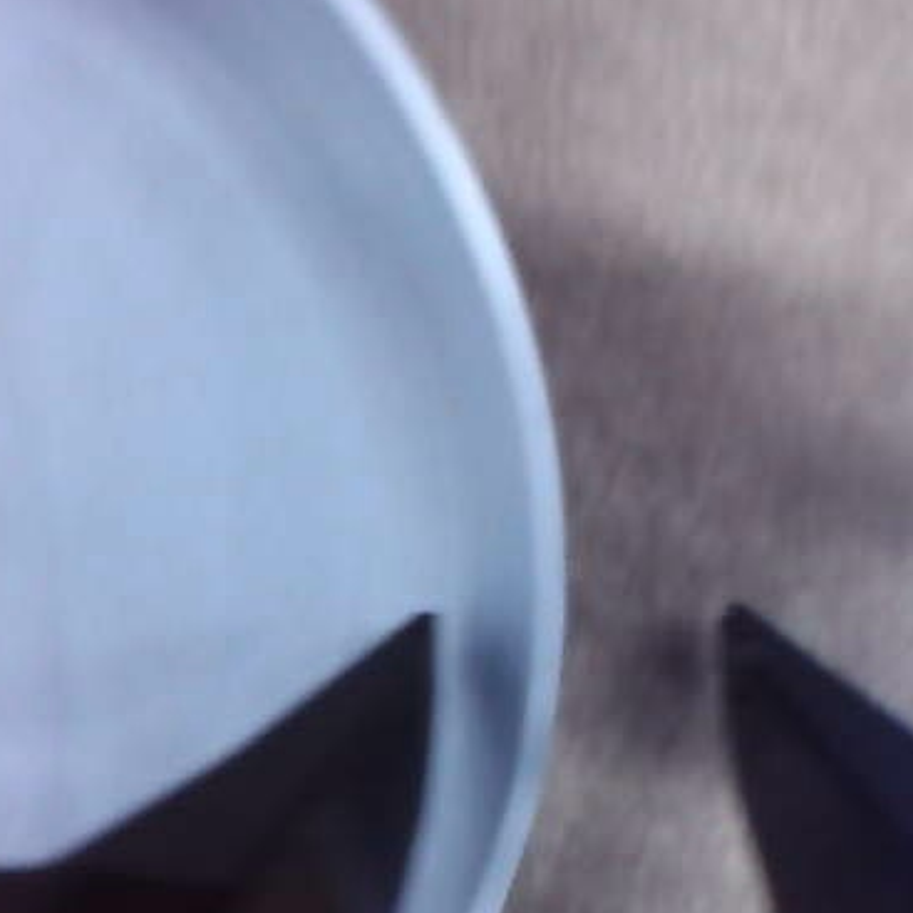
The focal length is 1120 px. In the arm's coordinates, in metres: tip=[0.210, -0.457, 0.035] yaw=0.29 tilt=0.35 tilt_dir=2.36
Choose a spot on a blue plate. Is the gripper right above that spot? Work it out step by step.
Blue plate: at (70, 368)
Going straight down, the gripper lands at: (622, 635)
Offset right in the picture ≈ -0.072 m
Offset up in the picture ≈ 0.036 m
Picture right, in the arm's axes = (cos(yaw), sin(yaw)) = (cos(0.29), sin(0.29)) = (0.958, 0.286)
Picture up, in the arm's axes = (-sin(yaw), cos(yaw)) = (-0.286, 0.958)
Move = offset right * picture right + offset up * picture up = -0.072 * (0.958, 0.286) + 0.036 * (-0.286, 0.958) = (-0.079, 0.014) m
Target = tip + move = (0.210, -0.457) + (-0.079, 0.014) = (0.131, -0.443) m
Distance to move = sqrt((-0.079)^2 + 0.014^2) = 0.080 m
Lined up (within 0.02 m)? 0.080 >= 0.02, so no
